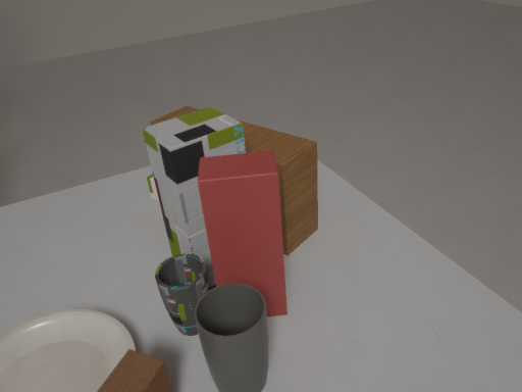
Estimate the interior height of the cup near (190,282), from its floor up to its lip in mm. 70
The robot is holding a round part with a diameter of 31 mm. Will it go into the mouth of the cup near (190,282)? yes
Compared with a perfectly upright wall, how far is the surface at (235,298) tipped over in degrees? 0
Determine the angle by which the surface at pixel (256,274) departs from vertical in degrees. 0
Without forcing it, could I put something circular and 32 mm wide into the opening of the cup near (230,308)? yes
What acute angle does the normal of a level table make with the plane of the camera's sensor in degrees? 33
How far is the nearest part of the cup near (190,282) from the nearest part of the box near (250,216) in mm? 7
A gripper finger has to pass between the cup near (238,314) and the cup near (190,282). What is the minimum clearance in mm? 33
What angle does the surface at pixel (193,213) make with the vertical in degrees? 0
